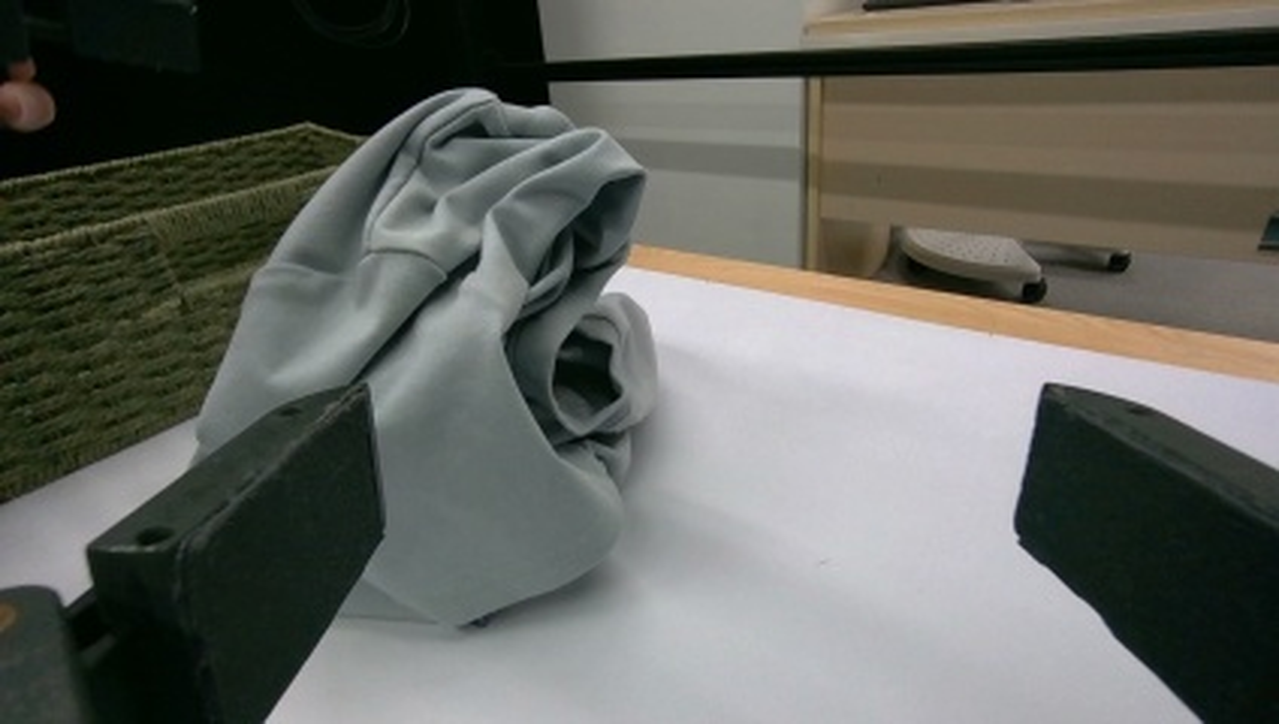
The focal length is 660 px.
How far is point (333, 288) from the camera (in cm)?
21.5
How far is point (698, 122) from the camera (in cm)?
157.5
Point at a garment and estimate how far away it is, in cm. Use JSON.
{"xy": [453, 303], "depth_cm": 20.7}
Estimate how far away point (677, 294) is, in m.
0.488
